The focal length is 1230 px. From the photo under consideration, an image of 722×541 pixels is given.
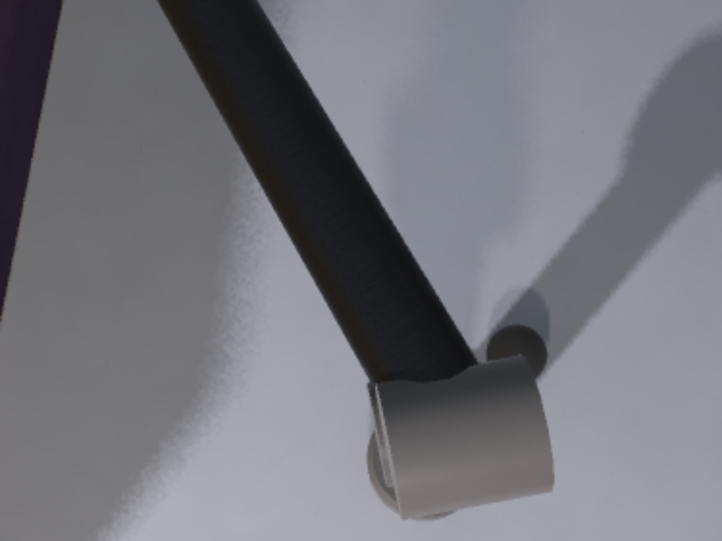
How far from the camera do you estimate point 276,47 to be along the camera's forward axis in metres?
0.615

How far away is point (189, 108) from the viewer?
95.1cm

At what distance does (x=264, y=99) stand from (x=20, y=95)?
0.833 meters

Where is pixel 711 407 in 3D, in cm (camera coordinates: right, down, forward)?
(24.7, 9.6, 87.9)

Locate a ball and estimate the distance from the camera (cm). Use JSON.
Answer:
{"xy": [518, 345], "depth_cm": 85.0}

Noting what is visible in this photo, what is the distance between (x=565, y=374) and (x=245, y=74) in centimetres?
39.0

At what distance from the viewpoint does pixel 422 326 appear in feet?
1.764

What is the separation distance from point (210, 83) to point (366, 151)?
331 millimetres

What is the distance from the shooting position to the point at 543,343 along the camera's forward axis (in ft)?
2.829

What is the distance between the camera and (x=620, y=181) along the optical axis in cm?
92.7

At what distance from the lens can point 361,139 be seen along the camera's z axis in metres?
0.941

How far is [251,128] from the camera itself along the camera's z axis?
0.595 meters

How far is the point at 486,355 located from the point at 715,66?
0.967 ft

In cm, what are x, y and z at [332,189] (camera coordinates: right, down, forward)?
(-1.3, -3.8, 57.0)

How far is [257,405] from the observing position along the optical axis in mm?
885
